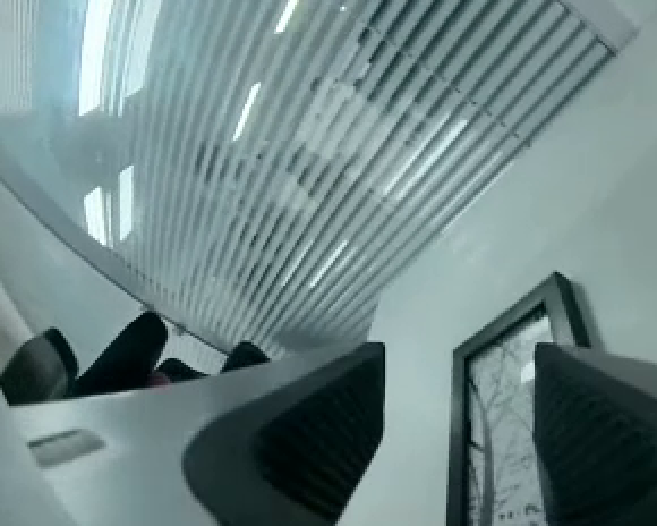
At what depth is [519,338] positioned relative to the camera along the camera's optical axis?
21.5 cm

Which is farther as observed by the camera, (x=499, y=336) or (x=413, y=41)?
(x=413, y=41)

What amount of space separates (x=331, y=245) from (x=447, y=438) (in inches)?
14.98

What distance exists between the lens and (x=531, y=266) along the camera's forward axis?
248 millimetres

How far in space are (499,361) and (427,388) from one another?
11.5 centimetres

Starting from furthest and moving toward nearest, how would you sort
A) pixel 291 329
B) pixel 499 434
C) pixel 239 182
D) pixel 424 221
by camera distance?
pixel 291 329 > pixel 239 182 > pixel 424 221 > pixel 499 434

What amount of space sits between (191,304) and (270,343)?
226mm

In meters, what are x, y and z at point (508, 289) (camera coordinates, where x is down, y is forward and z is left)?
(0.028, 0.267, -0.148)

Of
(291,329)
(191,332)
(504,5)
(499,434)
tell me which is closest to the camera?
(499,434)

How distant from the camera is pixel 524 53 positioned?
0.28 meters

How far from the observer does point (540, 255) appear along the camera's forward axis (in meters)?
0.24

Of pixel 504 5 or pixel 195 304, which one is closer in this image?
pixel 504 5

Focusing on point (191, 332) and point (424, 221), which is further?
point (191, 332)

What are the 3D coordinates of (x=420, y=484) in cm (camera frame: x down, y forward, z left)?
(18.6, 26.9, -6.2)

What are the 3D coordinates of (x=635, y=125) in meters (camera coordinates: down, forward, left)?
(-0.095, 0.173, -0.227)

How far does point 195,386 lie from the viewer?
7.6cm

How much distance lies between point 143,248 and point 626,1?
100.8 cm

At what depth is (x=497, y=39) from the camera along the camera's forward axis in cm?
28.0

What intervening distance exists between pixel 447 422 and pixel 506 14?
40.0 cm

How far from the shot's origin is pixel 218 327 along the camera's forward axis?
97.6 centimetres

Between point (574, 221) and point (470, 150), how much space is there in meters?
0.20

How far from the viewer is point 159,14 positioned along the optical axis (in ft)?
1.37

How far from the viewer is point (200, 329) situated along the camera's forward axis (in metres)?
1.03
